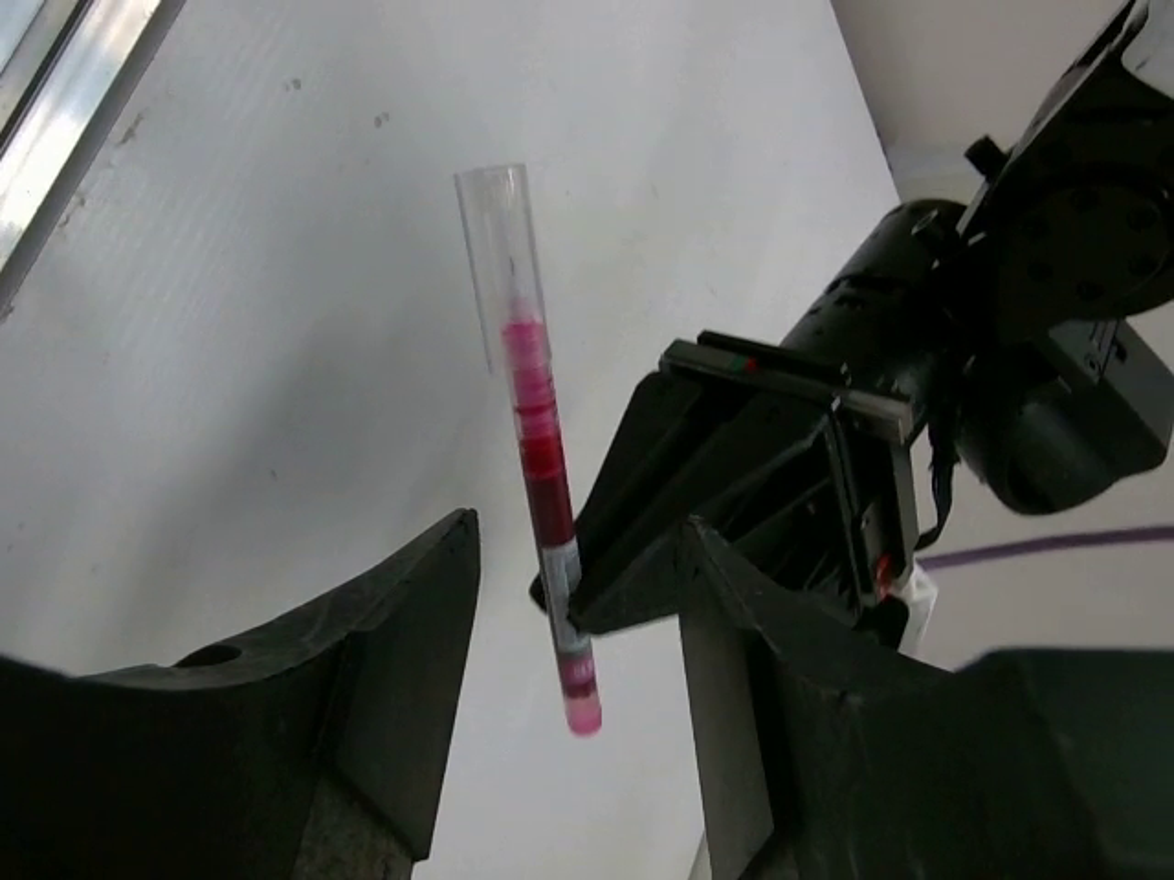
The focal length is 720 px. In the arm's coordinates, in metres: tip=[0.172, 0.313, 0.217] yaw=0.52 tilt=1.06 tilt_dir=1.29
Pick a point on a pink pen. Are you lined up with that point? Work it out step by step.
Pink pen: at (496, 193)
Where the gripper would land if lowered vertically: (170, 413)
Gap right in the image ~ 0.001 m
Gap up in the image ~ 0.068 m
Image right, in the arm's axes = (cos(yaw), sin(yaw)) = (cos(0.52), sin(0.52)) = (0.868, 0.497)
Image up, in the arm's axes = (-sin(yaw), cos(yaw)) = (-0.497, 0.868)
Move = gap right * image right + gap up * image up = 0.001 * (0.868, 0.497) + 0.068 * (-0.497, 0.868) = (-0.033, 0.060) m
New position = tip + move = (0.172, 0.313) + (-0.033, 0.060) = (0.139, 0.373) m
Distance to move = sqrt((-0.033)**2 + 0.060**2) = 0.068 m
Lined up (within 0.02 m)? 0.068 >= 0.02, so no
